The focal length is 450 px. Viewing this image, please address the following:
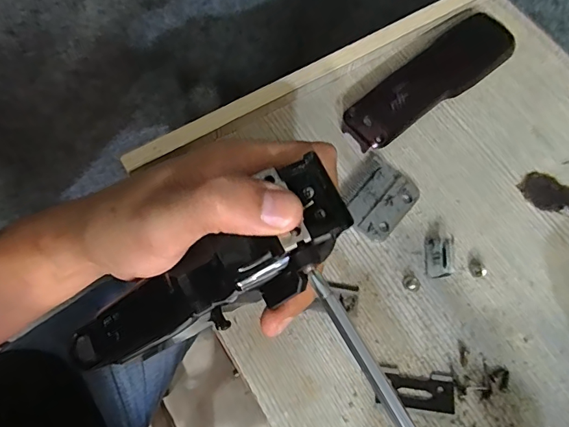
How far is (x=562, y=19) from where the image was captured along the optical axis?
35.2cm

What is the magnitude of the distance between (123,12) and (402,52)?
29.3 centimetres

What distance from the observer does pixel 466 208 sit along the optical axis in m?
0.283

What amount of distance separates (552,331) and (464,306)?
0.153ft

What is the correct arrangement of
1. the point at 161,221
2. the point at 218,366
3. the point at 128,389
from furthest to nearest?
the point at 218,366 > the point at 128,389 > the point at 161,221

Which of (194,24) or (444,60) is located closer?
(444,60)

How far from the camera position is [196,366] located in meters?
1.056

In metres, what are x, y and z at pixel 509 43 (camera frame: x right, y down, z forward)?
(0.157, -0.119, 0.331)

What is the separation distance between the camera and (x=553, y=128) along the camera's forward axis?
1.012 ft

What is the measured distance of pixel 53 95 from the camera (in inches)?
18.84

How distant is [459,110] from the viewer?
1.012 ft

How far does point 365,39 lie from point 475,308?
0.188 m

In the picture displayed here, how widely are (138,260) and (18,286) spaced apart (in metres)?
0.131

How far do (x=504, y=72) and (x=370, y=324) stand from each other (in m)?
0.200

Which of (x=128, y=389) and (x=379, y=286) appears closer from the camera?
(x=379, y=286)

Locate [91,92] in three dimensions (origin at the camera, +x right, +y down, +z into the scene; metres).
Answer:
(-0.224, -0.140, 0.508)

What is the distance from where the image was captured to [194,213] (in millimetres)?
168

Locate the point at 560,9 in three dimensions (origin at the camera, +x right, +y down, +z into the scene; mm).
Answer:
(202, -149, 350)

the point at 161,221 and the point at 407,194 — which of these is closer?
the point at 161,221

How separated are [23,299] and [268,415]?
6.93 inches

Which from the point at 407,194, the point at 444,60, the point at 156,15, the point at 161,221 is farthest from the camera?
the point at 156,15

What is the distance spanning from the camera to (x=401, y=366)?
24.4cm

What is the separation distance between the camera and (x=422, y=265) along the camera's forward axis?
0.874 ft
